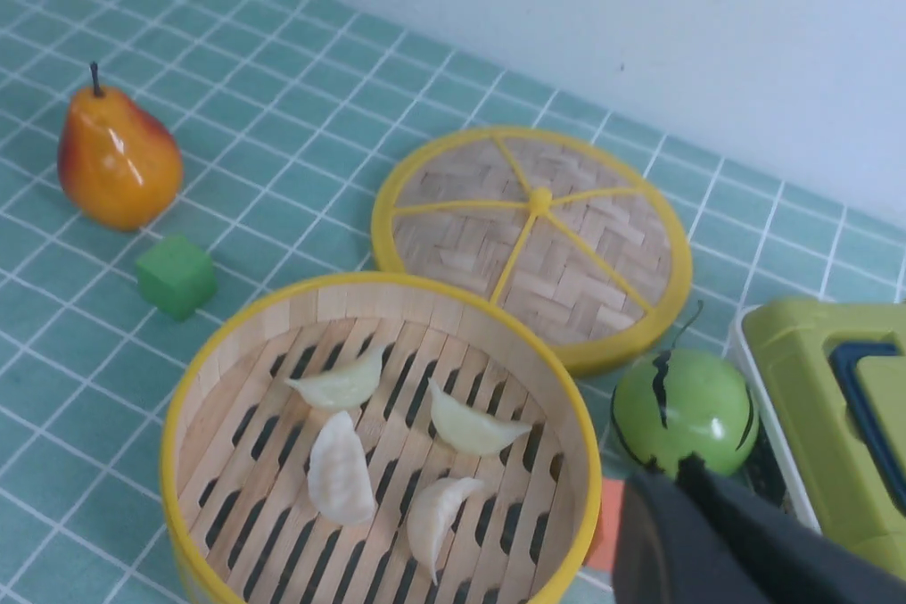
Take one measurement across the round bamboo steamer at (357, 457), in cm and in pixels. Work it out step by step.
Real span ~ 21.8 cm
Edges: (161, 457), (597, 457)
Span in the image = 597 - 161 = 436 px
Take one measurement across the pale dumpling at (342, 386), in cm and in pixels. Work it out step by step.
Real span ~ 2.5 cm
Edges: (336, 368), (351, 408)
Span in the image = sqrt((351 - 336)**2 + (408 - 368)**2) = 43 px
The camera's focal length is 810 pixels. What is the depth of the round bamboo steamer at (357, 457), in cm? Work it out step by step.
Distance from the camera = focal length * real span / span in the image = 810 * 21.8 / 436 = 40.5 cm
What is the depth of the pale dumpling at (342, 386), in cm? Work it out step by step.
Distance from the camera = focal length * real span / span in the image = 810 * 2.5 / 43 = 47.1 cm
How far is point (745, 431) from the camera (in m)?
0.43
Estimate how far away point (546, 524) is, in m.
0.42
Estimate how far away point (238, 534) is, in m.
0.42
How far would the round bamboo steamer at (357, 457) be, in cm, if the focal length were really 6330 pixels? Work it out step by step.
Distance from the camera = focal length * real span / span in the image = 6330 * 21.8 / 436 = 316.5 cm
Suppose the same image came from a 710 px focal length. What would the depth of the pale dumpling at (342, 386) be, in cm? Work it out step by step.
Distance from the camera = focal length * real span / span in the image = 710 * 2.5 / 43 = 41.3 cm
